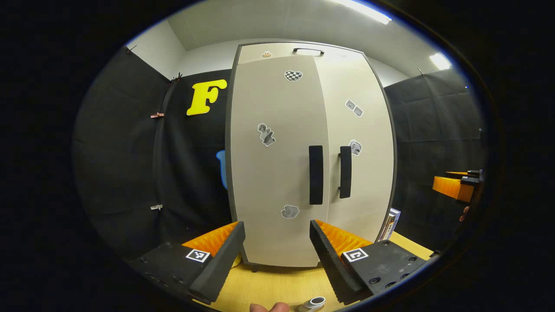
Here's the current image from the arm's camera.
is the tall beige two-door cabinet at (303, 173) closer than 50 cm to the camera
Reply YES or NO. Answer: YES
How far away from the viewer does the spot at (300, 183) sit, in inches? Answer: ~12.9 in
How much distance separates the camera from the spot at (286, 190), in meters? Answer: ~0.335 m
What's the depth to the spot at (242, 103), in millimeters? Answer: ~354 mm
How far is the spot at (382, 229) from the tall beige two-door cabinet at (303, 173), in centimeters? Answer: ~40.6 cm
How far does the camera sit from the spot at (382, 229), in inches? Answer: ~12.9 in
